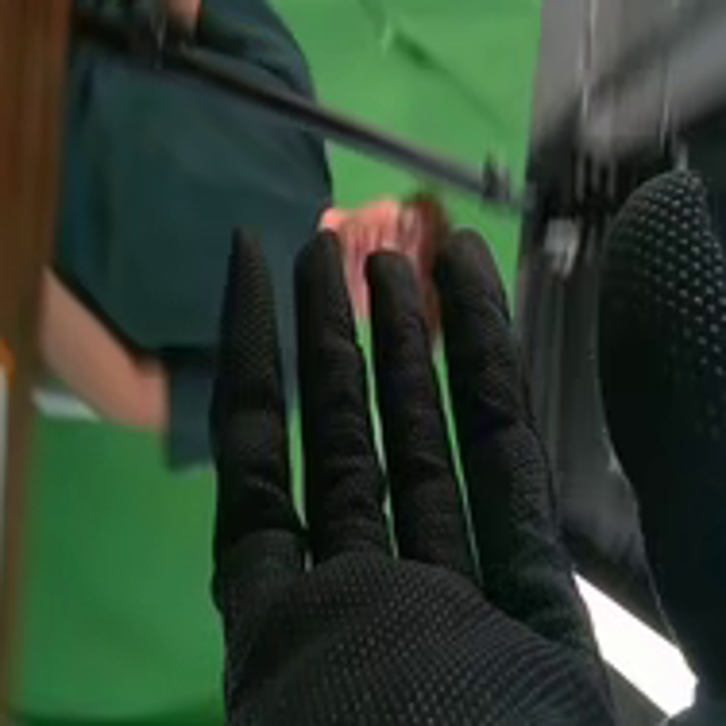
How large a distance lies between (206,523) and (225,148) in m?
0.702

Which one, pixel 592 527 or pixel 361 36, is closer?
pixel 361 36

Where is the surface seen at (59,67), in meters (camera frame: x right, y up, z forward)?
(-0.267, 0.146, 0.402)

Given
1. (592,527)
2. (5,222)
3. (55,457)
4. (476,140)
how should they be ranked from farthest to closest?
(592,527) → (476,140) → (55,457) → (5,222)

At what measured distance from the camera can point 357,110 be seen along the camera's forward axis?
54.10 inches

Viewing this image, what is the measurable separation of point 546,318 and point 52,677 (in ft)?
7.970

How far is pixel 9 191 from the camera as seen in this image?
1.133 ft

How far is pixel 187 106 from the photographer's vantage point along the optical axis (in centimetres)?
77.5

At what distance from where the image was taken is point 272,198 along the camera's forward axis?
815 millimetres

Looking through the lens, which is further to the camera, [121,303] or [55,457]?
[55,457]

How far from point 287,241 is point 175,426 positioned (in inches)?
10.83

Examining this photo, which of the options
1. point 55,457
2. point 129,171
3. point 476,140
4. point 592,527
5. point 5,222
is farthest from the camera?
point 592,527

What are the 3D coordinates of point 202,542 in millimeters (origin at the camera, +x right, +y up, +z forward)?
(-455, -289, 1268)

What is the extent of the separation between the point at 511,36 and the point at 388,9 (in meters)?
0.496

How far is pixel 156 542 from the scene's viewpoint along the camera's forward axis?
1.244m

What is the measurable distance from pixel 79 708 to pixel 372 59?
4.366 ft

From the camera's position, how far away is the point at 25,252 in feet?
1.220

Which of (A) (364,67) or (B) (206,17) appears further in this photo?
(A) (364,67)

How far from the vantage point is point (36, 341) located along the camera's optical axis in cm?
39.9

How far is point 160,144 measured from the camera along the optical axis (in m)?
0.758

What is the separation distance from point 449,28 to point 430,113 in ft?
0.660

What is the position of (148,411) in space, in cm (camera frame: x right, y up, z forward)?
(-37.5, -4.8, 78.7)

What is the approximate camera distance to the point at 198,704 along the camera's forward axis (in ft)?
4.080
